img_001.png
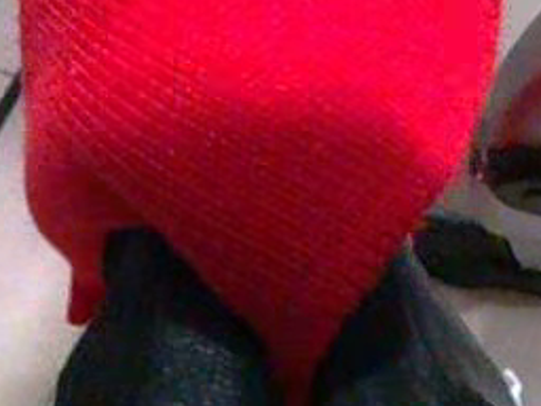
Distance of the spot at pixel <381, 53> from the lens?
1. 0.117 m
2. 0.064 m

2

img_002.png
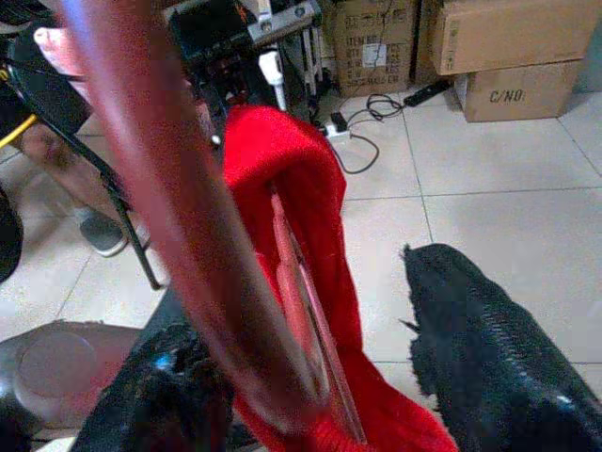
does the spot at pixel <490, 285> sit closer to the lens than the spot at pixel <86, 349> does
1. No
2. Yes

2

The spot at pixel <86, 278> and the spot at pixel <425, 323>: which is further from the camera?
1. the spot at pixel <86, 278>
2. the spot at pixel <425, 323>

1

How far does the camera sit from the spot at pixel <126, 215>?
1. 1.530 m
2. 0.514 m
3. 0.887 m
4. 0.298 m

3

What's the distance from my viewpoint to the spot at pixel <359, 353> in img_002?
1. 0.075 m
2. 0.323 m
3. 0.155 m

3

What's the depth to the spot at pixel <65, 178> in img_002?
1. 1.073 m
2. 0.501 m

1

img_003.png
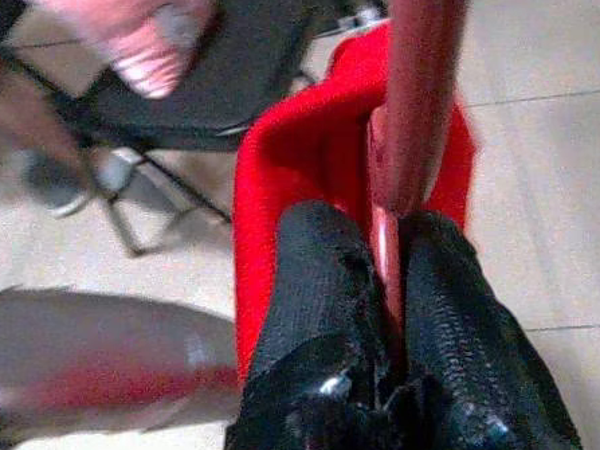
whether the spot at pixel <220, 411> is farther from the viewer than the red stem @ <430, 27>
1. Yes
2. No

1

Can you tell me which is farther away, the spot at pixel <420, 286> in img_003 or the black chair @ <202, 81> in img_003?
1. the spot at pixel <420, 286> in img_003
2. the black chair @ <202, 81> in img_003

2

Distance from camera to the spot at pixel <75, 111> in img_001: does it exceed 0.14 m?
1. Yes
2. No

2

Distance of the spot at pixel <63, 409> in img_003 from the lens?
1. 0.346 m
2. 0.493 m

1

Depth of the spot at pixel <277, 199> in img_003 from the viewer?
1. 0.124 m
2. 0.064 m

1

